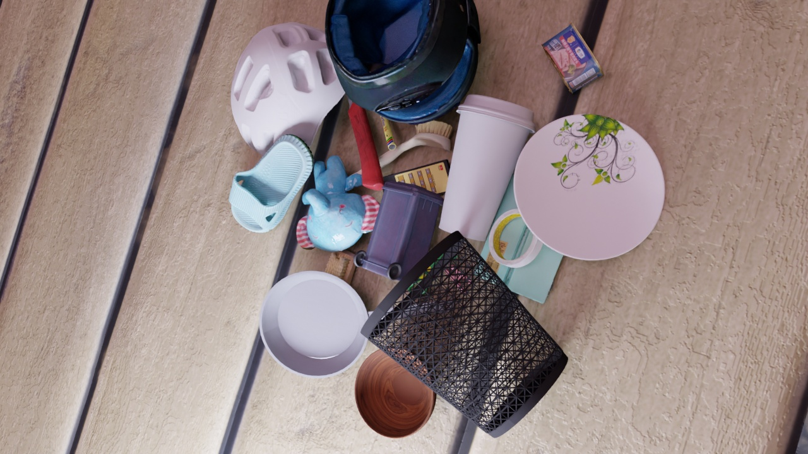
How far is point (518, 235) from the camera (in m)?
0.914
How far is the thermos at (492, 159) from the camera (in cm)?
95.6
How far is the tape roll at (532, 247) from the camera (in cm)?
92.1
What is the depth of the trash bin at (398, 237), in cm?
98.6
